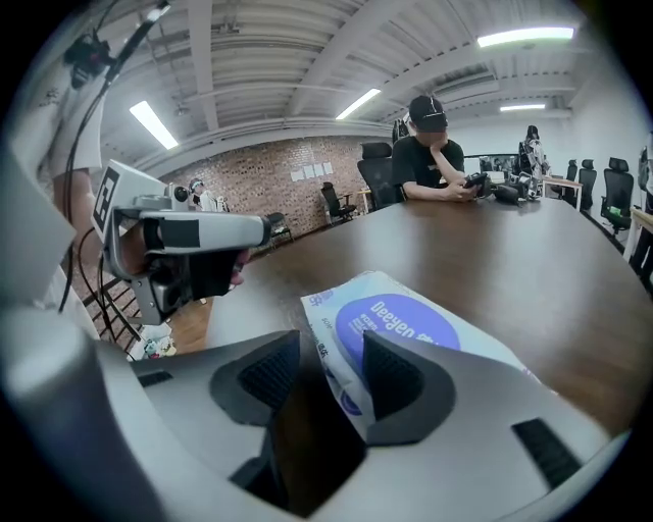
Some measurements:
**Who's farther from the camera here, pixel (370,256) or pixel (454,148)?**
pixel (454,148)

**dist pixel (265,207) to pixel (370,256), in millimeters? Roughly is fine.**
3466

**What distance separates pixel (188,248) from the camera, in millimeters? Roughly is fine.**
85

